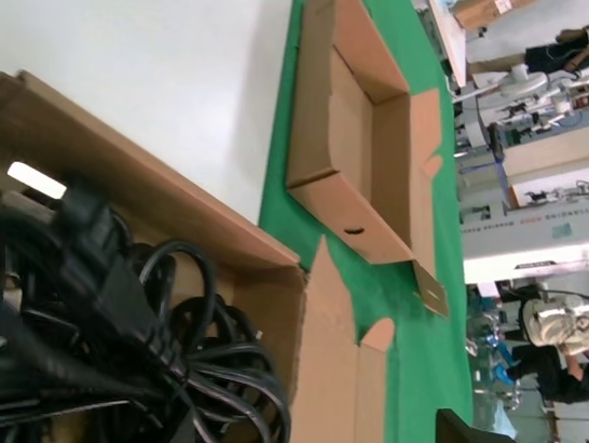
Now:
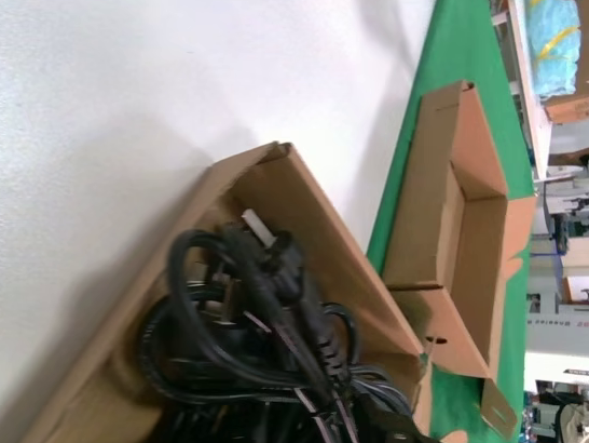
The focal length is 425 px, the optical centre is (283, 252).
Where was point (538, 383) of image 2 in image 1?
[497, 283]
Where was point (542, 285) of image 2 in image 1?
[489, 197]
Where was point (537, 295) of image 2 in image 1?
[487, 207]
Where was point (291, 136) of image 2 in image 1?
[160, 46]
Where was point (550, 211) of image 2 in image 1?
[485, 123]
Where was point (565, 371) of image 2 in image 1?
[516, 267]
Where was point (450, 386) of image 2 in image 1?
[383, 277]
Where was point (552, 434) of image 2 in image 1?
[517, 329]
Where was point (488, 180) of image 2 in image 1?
[387, 79]
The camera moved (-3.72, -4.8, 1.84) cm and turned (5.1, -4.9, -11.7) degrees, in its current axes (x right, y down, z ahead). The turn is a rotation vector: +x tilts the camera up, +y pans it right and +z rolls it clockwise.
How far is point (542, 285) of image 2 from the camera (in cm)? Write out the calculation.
In image 1: (489, 197)
Lens distortion: small
Corrected for the turn = (489, 197) rotated by (-5.1, 4.9, 11.7) degrees = (538, 282)
Shift in x = 538 - 542 = -4 px, too small to triangulate
Estimated depth: about 550.9 cm
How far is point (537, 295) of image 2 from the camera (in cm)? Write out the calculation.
In image 1: (487, 207)
Lens distortion: small
Corrected for the turn = (487, 207) rotated by (-5.1, 4.9, 11.7) degrees = (535, 292)
Shift in y = 292 - 295 = -3 px, too small to triangulate
Estimated depth: about 527.5 cm
